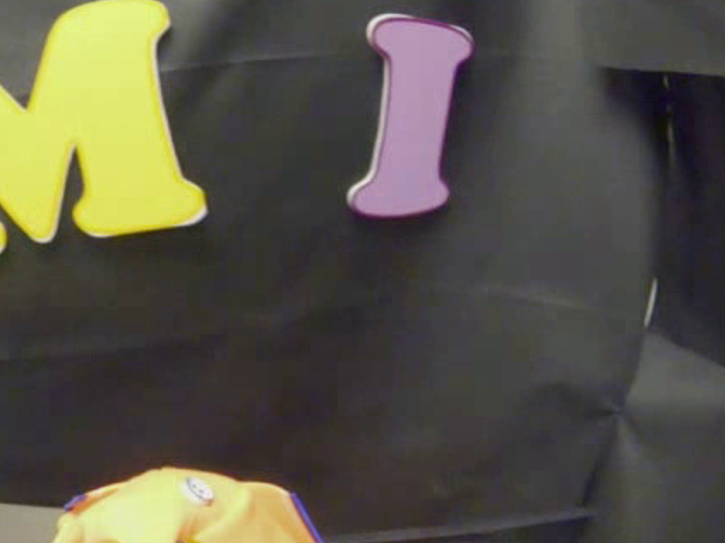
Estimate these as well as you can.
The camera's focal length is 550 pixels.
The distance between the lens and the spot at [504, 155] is 0.680 metres.
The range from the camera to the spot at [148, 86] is 0.546 metres.
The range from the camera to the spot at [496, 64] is 0.640 metres.
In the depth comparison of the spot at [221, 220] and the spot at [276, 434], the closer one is the spot at [221, 220].
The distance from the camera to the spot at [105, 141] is 0.552 metres.
